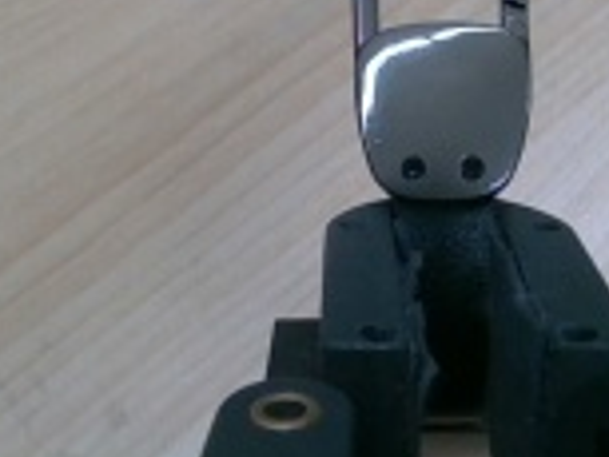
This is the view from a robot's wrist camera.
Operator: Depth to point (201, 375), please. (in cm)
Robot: 23.8 centimeters from the camera.
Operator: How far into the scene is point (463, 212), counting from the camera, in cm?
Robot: Somewhere near 11.8 centimeters.
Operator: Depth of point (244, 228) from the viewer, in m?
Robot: It's about 0.256 meters away.
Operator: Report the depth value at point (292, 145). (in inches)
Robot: It's roughly 10.5 inches from the lens.
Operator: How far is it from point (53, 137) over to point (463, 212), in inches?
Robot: It's about 7.5 inches.
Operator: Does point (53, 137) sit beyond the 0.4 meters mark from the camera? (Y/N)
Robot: N
